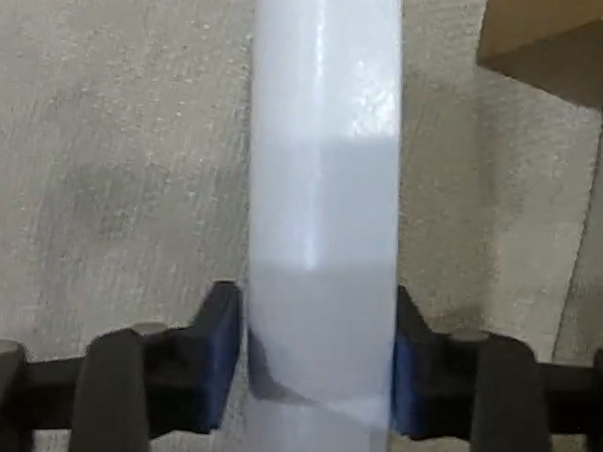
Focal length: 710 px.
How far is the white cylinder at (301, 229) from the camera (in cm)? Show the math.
Real size ≈ 2.7 cm
Opposite edges: (249, 228), (397, 232)
Size in pixels = √((397 − 249)² + (232 − 228)²) = 148 px
Depth = focal length × real size / size in pixels = 710 × 2.7 / 148 = 13.0 cm
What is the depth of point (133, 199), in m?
0.200
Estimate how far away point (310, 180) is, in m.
0.123
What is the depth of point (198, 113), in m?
0.203
